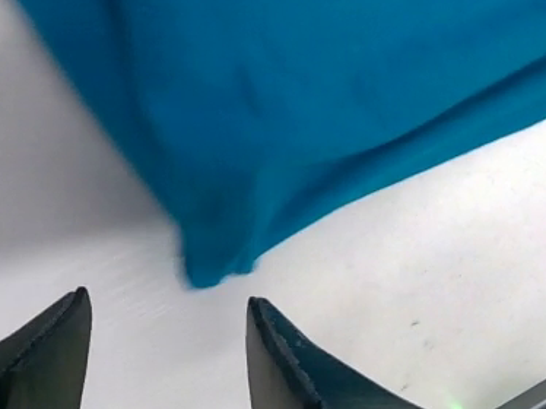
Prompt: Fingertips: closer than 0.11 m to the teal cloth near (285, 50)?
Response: yes

